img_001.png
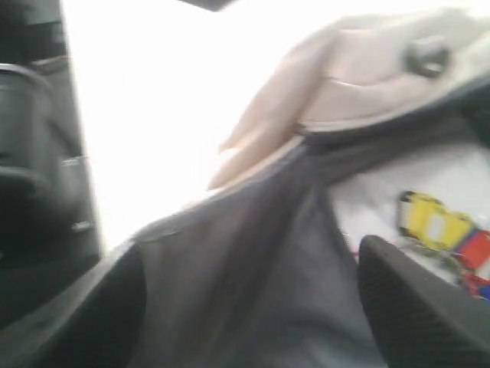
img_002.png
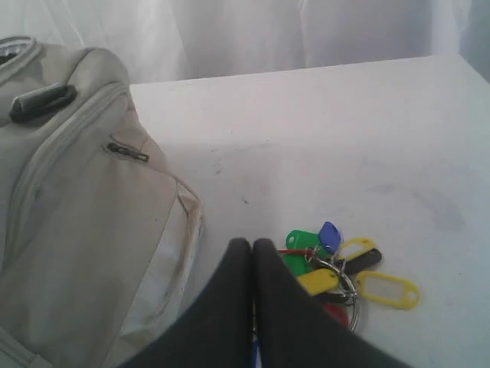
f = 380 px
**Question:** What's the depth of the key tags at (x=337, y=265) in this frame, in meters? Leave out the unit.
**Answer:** 0.322

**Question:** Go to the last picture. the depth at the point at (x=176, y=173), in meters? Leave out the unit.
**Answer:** 0.497

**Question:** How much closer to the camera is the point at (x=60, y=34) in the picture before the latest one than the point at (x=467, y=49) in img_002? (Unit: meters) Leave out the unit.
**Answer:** 0.250

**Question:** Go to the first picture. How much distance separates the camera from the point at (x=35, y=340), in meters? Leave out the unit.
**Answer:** 0.069

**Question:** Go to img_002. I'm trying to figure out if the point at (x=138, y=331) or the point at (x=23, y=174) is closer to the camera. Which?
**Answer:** point at (x=23, y=174)

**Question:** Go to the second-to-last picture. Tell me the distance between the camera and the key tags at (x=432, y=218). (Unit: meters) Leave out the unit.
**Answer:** 0.353

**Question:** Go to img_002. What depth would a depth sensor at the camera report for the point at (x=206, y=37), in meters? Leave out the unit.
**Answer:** 0.782

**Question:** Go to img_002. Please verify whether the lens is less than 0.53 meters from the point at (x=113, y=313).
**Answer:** Yes

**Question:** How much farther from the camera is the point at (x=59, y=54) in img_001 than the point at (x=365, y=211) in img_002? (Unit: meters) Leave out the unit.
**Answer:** 0.097

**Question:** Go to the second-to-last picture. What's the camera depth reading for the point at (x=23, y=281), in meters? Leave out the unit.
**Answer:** 0.350

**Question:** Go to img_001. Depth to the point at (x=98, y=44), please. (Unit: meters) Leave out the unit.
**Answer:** 0.475

